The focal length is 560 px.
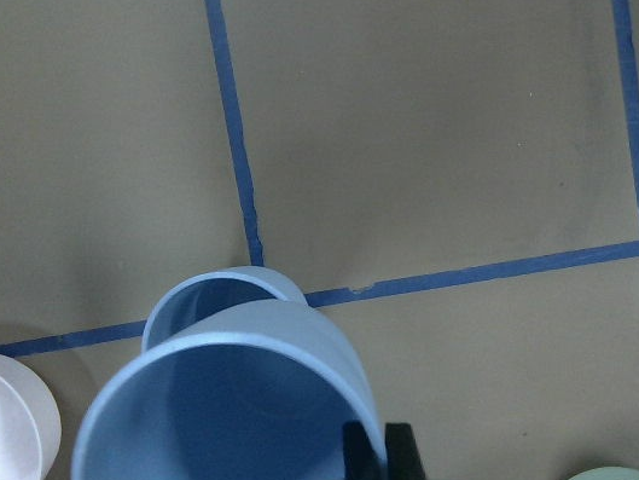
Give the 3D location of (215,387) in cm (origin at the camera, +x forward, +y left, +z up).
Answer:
(25.2, 4.7, -6.6)

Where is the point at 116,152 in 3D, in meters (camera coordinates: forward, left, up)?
(0.362, 0.129, 0.055)

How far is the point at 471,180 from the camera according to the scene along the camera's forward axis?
13.63 inches

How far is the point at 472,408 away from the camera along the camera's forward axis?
35.7 centimetres

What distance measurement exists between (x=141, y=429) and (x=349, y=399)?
8.2cm

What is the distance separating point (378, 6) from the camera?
34.2 centimetres

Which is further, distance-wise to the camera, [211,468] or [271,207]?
[271,207]

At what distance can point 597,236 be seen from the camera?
0.343 metres

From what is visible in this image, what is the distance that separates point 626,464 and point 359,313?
0.653ft

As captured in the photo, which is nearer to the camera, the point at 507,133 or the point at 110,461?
the point at 110,461

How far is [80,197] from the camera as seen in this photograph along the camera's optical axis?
366mm

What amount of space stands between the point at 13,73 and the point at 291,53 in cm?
17.7

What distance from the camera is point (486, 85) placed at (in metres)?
0.341

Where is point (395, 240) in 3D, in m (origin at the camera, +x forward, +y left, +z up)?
(0.353, -0.048, 0.000)

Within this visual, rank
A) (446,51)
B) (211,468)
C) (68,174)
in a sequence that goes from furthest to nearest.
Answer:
1. (68,174)
2. (446,51)
3. (211,468)

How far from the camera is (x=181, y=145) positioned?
358 mm

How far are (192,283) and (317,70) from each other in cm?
15.2

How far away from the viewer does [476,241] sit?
1.145 feet

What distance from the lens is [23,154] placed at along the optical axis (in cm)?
36.7

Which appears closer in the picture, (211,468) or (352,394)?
(352,394)

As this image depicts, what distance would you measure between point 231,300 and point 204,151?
9.6 cm

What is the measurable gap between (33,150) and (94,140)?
0.136 feet

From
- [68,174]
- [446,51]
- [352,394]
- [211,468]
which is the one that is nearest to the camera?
[352,394]
